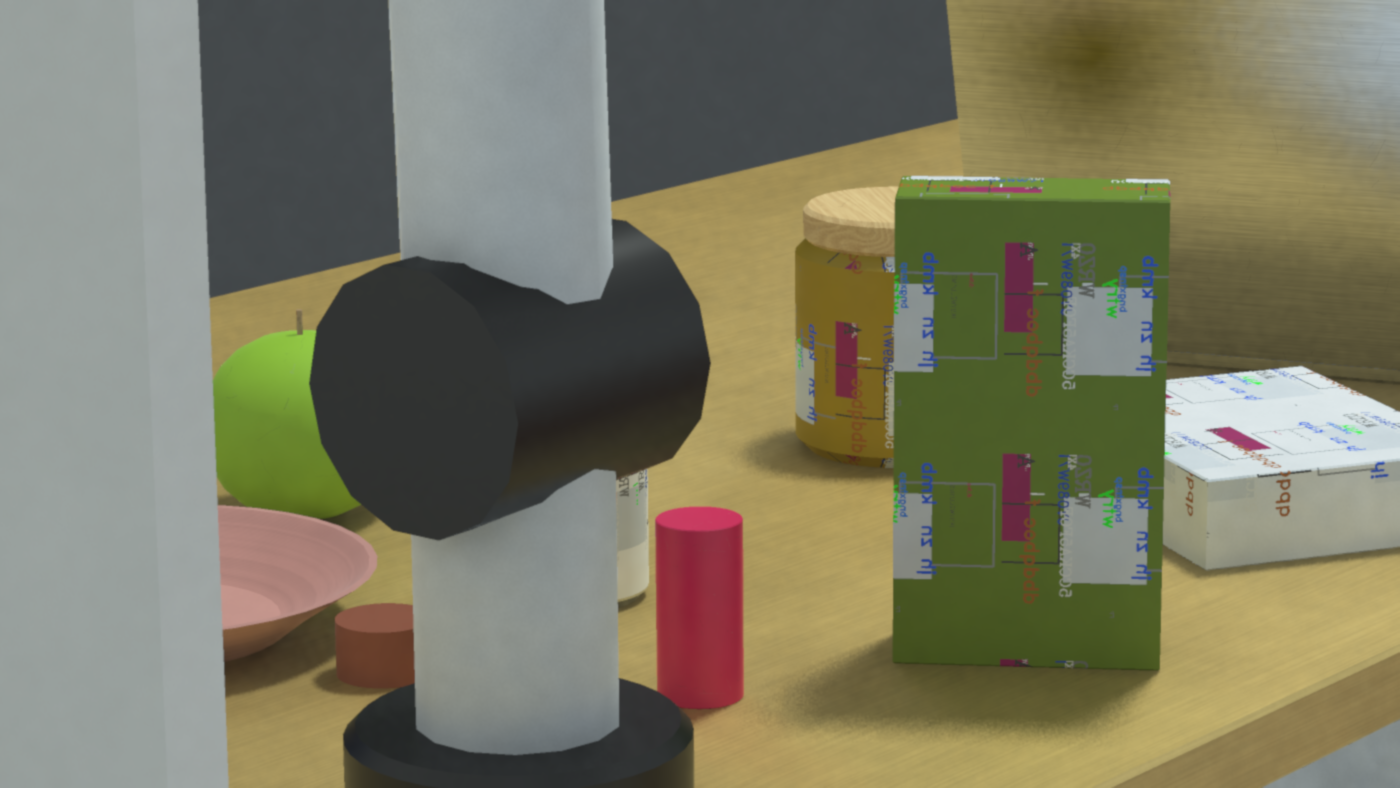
Operator: From the camera, how far is the cylinder near x=700, y=606? Answer in a sentence.
Robot: Along the camera's viewing axis, the cylinder near x=700, y=606 is 1.38 metres out.
Operator: Give the range difference of the spot at x=237, y=328 relative to the spot at x=1076, y=511. Answer in a sentence.
Robot: Compared with the spot at x=1076, y=511, the spot at x=237, y=328 is farther from the lens by 0.54 metres.
Operator: Tell me the distance from the camera to the spot at x=394, y=244. Answer in a sentence.
Robot: The range from the camera to the spot at x=394, y=244 is 4.01 metres.
